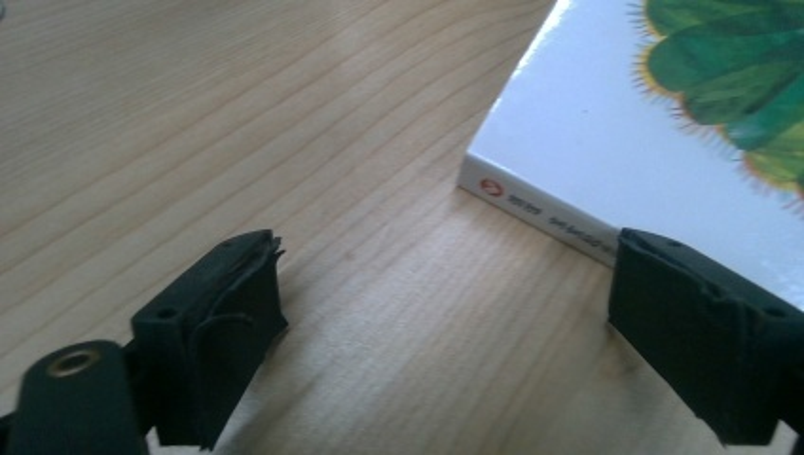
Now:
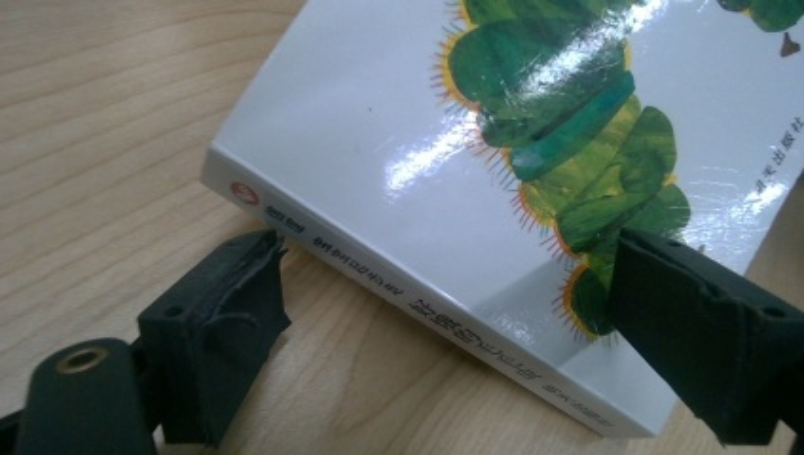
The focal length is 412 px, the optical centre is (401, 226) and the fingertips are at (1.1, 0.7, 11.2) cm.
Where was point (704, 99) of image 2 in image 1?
out of view
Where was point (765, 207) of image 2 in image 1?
out of view
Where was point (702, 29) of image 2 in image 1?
out of view
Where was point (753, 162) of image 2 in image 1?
out of view
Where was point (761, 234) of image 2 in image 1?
out of view
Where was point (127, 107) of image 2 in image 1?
[366, 85]
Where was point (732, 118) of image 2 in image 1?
out of view
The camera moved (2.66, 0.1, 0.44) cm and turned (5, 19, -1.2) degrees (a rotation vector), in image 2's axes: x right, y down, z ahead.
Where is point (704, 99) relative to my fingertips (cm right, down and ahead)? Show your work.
In image 1: out of view, so can't triangulate
Depth ≈ 10.5 cm
Right of the camera = (x − centre x) × depth / focal length = (704 − 401) × 10.5 / 412 = 7.7 cm
Down from the camera = (y − centre y) × depth / focal length = (99 − 226) × 10.5 / 412 = -3.2 cm
Offset = (right, down, depth) − fingertips = (7.7, -3.2, 10.5) − (1.1, 0.7, 11.2) = (6.6, -3.9, -0.7) cm
Between the fingers? no
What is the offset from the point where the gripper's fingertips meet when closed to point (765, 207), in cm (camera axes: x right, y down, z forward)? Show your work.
In image 1: out of view, so can't triangulate
Depth ≈ 10.6 cm
Right of the camera = (x − centre x) × depth / focal length = (765 − 401) × 10.6 / 412 = 9.4 cm
Down from the camera = (y − centre y) × depth / focal length = (207 − 226) × 10.6 / 412 = -0.5 cm
Offset = (right, down, depth) − fingertips = (9.4, -0.5, 10.6) − (1.1, 0.7, 11.2) = (8.3, -1.2, -0.6) cm
Between the fingers? no
